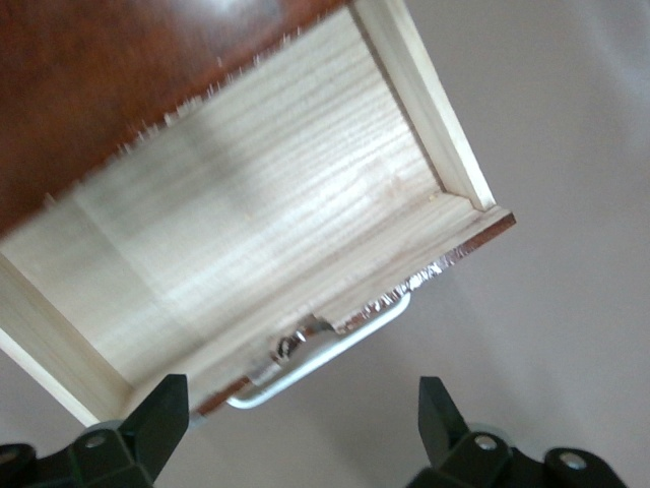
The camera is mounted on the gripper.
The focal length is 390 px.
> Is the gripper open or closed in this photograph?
The gripper is open.
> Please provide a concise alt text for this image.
An open, empty wooden drawer with a metallic handle is viewed from above, with two black gripper fingers at the lower edge.
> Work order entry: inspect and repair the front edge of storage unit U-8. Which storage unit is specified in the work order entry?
Storage unit U-8.
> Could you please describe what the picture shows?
The picture shows a pale wooden drawer pulled out from beneath a glossy reddish-brown surface, with a silvery handle on its worn front edge, a plain greyish surface below, and two black gripper fingers in the foreground.
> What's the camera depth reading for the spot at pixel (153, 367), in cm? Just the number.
32
